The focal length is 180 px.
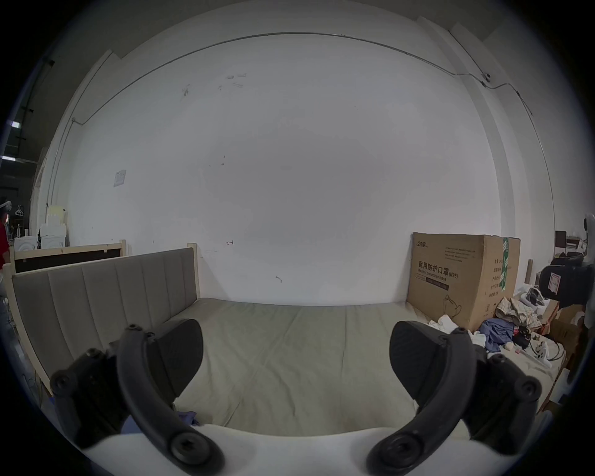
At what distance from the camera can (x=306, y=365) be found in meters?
0.519

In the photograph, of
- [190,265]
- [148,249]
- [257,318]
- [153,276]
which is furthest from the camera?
[148,249]

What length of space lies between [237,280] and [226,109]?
4.316ft

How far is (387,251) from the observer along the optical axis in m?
1.096

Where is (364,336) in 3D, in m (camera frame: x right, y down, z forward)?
(0.309, 0.450, 0.692)

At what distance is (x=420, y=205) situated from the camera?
3.512ft

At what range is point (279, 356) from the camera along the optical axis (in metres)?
0.564

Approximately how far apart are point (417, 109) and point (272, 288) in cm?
190.2

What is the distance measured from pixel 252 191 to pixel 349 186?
63.0 centimetres

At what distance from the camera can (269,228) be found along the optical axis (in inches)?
43.60

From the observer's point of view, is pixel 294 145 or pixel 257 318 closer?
pixel 257 318

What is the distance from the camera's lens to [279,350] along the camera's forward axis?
0.605 m

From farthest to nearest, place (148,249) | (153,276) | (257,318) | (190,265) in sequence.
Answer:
(148,249) > (190,265) > (257,318) > (153,276)

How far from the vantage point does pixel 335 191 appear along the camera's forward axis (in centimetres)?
108.6

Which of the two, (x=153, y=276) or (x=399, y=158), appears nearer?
(x=153, y=276)

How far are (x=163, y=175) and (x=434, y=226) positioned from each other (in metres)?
2.163

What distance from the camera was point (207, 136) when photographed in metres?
1.083

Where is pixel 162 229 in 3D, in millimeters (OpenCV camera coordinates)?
(-1052, -73, 1115)

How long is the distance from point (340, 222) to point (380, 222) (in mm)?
277

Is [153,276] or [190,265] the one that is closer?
[153,276]

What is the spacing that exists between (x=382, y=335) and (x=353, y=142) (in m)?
1.185

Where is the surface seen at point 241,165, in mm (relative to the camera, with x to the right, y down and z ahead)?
(-378, -502, 1093)

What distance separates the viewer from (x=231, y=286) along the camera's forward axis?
44.33 inches
